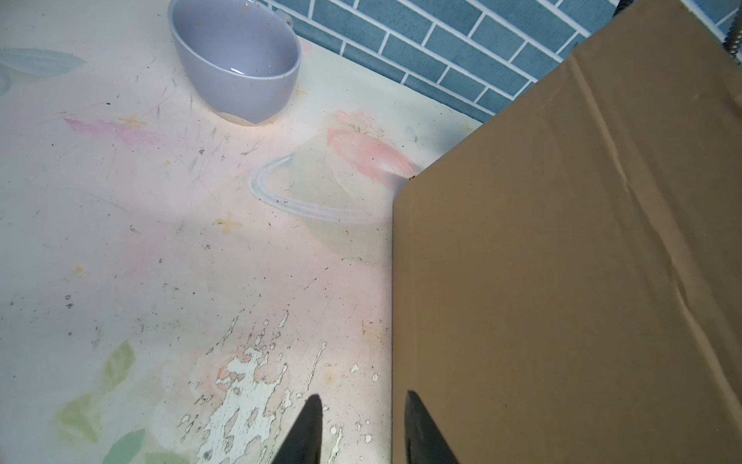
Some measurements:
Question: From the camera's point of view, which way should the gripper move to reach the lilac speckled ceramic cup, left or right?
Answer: left

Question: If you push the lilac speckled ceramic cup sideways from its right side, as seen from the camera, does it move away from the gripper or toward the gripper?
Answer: away from the gripper

